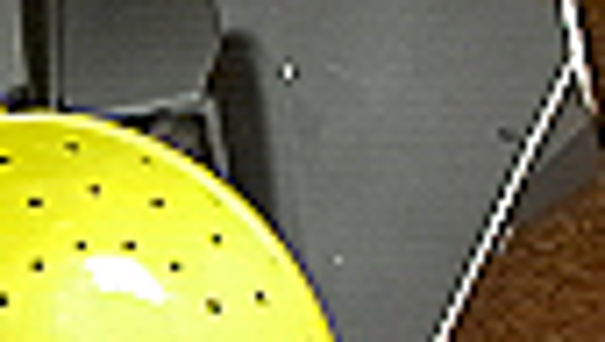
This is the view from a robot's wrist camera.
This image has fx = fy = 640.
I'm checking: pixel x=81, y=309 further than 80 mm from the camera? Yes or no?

Yes.

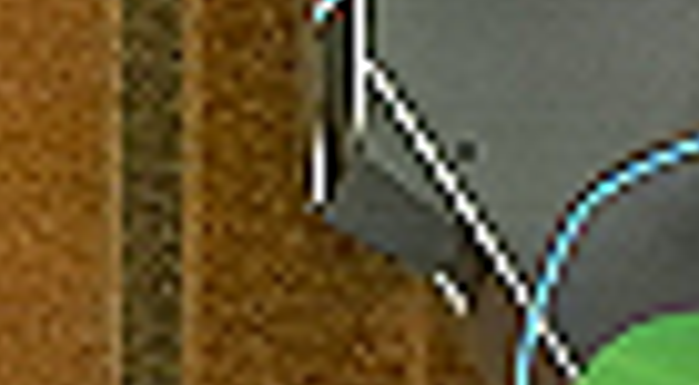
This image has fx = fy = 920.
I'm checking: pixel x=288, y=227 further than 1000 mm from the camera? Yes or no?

No.

